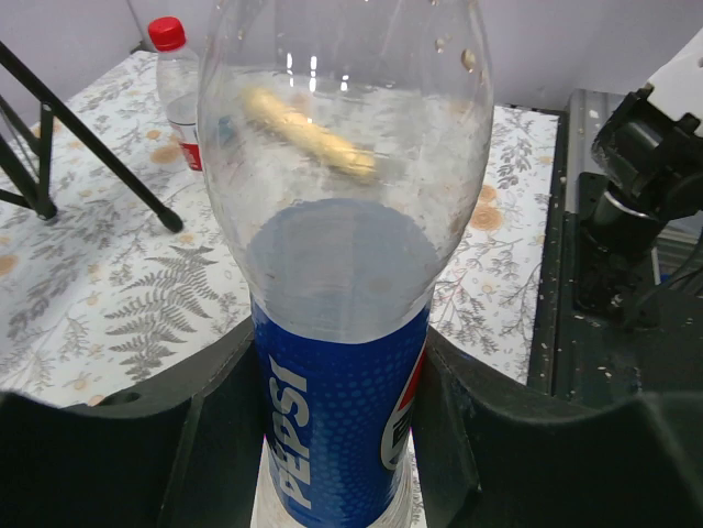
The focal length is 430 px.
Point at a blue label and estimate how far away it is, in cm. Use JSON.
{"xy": [341, 398], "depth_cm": 9.5}
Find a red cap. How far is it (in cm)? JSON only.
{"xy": [167, 33], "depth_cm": 38.9}
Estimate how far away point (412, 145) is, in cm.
7.0
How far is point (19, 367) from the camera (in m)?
0.370
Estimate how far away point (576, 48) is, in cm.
57.7
